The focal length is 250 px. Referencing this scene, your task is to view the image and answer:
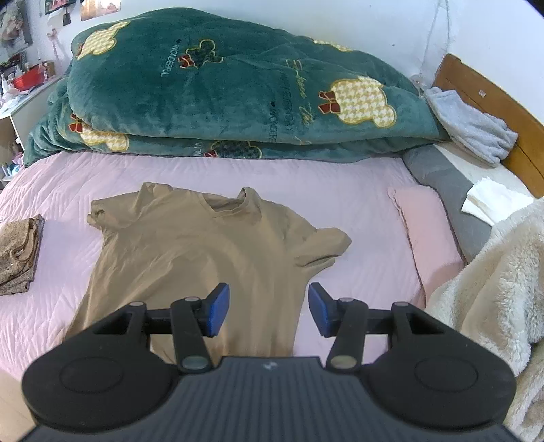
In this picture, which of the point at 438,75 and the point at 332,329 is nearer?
the point at 332,329

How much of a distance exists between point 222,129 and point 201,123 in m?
0.06

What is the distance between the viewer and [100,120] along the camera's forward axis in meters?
0.59

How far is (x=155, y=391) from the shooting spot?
0.137ft

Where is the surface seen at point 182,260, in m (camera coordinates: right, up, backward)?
(-0.189, -0.065, -0.515)

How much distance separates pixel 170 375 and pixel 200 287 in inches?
18.27

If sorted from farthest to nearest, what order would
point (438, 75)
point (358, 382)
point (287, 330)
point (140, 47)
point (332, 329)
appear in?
1. point (438, 75)
2. point (140, 47)
3. point (287, 330)
4. point (332, 329)
5. point (358, 382)

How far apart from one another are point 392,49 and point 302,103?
80.1cm

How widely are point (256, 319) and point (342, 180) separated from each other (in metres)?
0.52

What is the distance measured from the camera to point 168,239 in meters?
0.55

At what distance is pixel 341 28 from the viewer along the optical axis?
34.36 inches

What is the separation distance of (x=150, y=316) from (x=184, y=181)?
25.95 inches

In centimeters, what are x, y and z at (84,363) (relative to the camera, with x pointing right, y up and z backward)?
(-4.7, -3.4, -4.4)

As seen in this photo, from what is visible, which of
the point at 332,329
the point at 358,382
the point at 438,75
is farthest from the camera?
the point at 438,75

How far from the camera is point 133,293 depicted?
0.45 metres

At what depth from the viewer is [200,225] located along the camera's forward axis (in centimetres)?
57.8

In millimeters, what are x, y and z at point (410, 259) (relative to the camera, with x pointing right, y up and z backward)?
(381, -79, -610)

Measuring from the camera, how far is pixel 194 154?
74.7 centimetres

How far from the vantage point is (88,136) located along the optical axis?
25.49 inches

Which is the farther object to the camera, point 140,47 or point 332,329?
point 140,47

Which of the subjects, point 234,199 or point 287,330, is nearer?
point 287,330

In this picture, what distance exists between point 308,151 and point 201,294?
0.55 meters

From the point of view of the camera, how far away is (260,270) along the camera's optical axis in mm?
528
